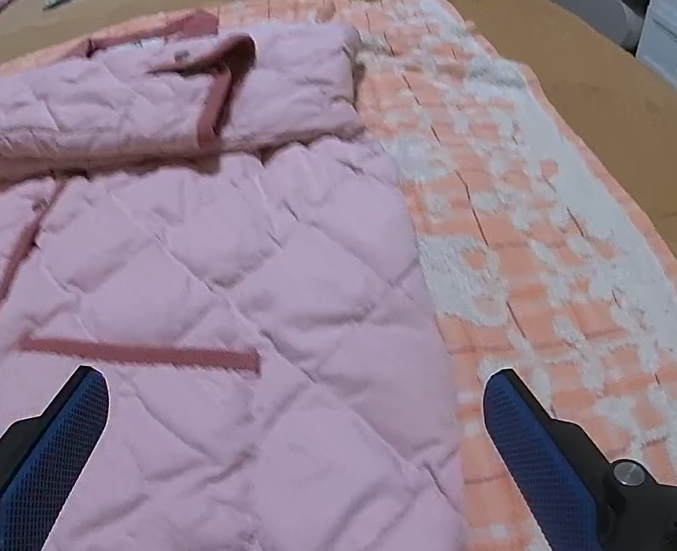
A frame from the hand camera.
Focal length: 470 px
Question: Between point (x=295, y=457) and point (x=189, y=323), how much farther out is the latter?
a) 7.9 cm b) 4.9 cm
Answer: b) 4.9 cm

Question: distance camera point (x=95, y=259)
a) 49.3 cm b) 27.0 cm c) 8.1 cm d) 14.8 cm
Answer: b) 27.0 cm

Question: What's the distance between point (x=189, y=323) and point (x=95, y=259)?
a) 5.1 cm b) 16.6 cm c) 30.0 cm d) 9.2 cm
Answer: d) 9.2 cm

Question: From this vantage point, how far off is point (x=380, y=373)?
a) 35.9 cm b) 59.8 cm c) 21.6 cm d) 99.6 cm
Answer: c) 21.6 cm

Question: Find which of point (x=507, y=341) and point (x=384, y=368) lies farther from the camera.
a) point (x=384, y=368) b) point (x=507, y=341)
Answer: b) point (x=507, y=341)

